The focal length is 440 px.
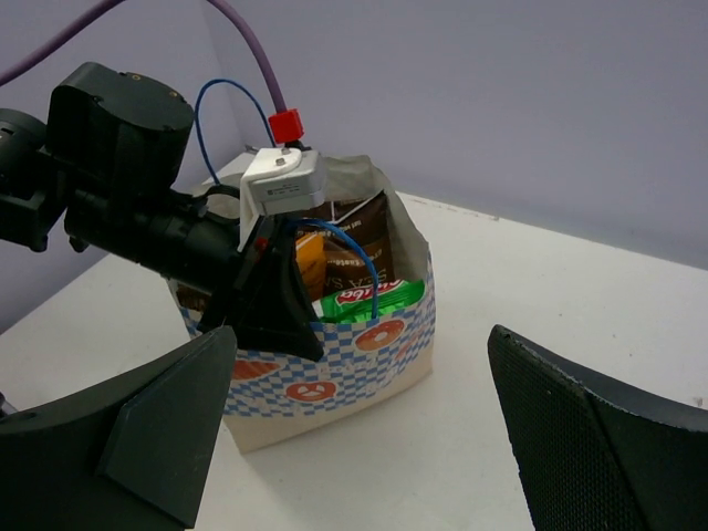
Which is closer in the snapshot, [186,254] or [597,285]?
[186,254]

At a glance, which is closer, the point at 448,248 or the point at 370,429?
the point at 370,429

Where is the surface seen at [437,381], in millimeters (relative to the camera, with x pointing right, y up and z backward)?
(103, -150, -600)

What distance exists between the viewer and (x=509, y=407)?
0.127m

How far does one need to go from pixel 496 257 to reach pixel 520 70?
11.79 inches

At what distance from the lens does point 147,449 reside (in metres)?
0.090

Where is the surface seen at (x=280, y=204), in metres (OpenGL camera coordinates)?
(-0.049, 0.041, -0.260)

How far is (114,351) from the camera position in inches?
27.32

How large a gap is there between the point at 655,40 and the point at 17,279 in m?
1.076

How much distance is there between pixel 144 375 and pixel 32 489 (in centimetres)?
3.8

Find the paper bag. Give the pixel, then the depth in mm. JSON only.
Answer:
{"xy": [343, 376], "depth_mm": 428}

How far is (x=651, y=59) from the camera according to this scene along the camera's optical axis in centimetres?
57.7

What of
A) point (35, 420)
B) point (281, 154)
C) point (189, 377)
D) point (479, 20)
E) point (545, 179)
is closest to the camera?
point (35, 420)

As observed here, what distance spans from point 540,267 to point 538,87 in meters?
0.285

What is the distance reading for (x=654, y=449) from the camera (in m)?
0.064

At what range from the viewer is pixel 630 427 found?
0.069m

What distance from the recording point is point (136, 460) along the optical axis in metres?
0.085

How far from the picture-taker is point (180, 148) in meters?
0.270
